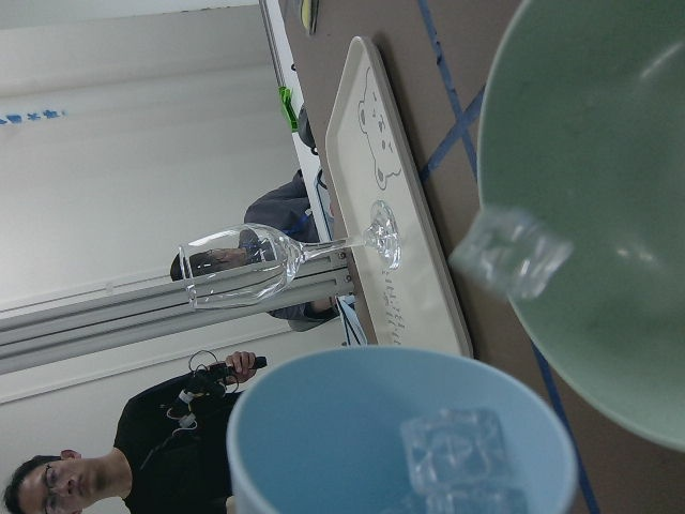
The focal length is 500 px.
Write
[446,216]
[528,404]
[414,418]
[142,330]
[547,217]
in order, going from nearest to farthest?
[528,404], [414,418], [547,217], [446,216], [142,330]

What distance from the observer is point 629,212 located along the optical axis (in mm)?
190

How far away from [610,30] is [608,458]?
0.648 ft

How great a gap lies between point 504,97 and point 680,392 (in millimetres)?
113

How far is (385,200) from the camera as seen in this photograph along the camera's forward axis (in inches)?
18.83

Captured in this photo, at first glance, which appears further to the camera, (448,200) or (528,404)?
(448,200)

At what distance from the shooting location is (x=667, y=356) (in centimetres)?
16.8

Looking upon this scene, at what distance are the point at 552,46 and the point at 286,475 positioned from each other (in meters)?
0.168

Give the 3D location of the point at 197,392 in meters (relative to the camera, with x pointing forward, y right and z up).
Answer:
(1.221, -0.357, -0.325)

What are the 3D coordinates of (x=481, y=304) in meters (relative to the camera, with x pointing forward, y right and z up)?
(0.338, 0.094, -0.030)

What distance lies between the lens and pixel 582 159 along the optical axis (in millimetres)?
193

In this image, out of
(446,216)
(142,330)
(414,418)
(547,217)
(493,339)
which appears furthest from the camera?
(142,330)

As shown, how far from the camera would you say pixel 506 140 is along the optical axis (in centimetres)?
19.1

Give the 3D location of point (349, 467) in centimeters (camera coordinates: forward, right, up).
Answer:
(17.5, 0.2, -7.3)

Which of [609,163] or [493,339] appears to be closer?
[609,163]

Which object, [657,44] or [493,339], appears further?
[493,339]

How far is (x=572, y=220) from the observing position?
7.76 inches

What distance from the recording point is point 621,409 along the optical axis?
15.1 cm

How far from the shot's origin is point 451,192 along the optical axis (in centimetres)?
34.3

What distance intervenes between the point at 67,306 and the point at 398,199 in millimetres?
427

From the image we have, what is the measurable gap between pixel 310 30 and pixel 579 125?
0.499m

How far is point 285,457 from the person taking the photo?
16.1 centimetres

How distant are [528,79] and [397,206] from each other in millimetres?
273
